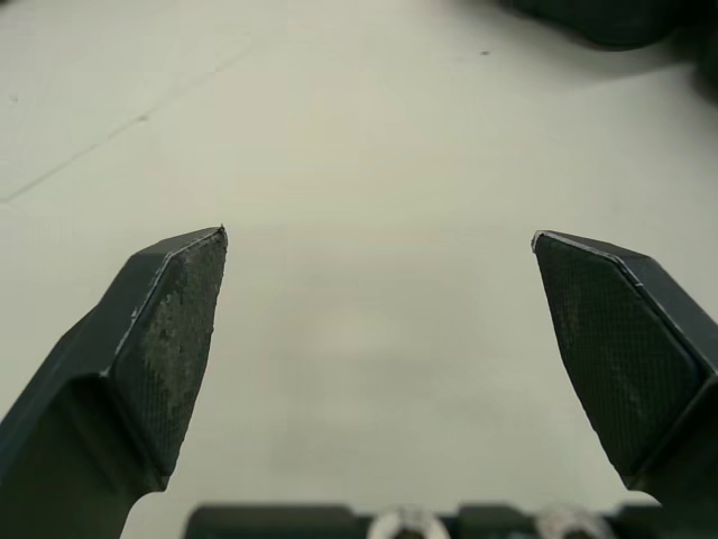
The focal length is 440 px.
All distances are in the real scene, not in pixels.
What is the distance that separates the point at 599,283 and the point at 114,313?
75mm

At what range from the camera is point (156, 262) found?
69 mm

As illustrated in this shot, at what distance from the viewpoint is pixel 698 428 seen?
2.27 inches

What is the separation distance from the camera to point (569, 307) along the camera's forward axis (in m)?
0.084

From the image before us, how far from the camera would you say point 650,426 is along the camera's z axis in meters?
0.063

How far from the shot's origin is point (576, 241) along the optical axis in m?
0.084

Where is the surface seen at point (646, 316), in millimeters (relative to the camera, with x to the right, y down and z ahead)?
(41, 6, 63)

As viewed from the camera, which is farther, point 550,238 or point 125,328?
point 550,238

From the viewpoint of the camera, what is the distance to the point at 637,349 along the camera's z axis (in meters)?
0.065

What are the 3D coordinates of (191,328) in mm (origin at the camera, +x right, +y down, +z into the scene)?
(-29, 10, 76)

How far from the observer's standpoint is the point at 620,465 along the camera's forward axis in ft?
0.227

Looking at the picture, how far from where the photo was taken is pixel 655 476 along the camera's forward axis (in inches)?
2.51

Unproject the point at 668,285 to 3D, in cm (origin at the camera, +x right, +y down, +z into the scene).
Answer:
(4.6, 0.2, 6.6)

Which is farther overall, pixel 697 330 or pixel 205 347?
pixel 205 347

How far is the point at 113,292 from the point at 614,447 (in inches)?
3.16

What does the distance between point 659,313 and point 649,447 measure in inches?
0.77

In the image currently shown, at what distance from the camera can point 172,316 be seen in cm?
6.9

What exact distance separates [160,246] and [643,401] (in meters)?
0.080

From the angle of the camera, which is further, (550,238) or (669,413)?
(550,238)

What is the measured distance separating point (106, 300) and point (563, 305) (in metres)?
0.080
